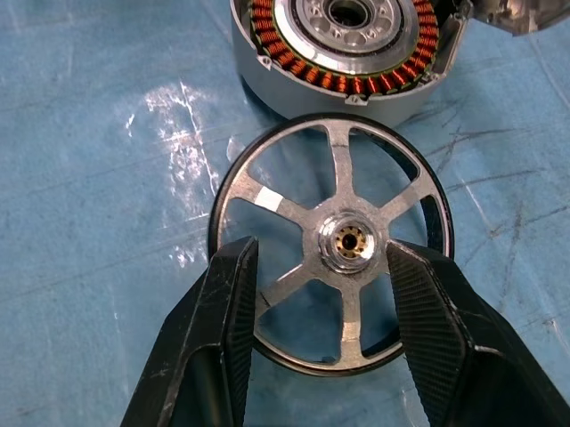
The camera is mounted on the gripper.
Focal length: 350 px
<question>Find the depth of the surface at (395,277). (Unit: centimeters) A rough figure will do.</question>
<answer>The depth is 10 centimeters.</answer>
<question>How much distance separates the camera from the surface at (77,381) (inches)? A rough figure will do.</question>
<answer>I'd say 5 inches.</answer>
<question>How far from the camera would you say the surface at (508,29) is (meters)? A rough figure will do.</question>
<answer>0.12 meters from the camera.</answer>
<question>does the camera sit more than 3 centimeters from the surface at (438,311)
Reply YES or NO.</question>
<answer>YES</answer>
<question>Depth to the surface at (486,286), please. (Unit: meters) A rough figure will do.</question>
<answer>I'd estimate 0.14 meters.</answer>
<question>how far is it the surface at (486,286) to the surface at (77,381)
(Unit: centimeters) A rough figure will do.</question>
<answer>Somewhere around 15 centimeters.</answer>
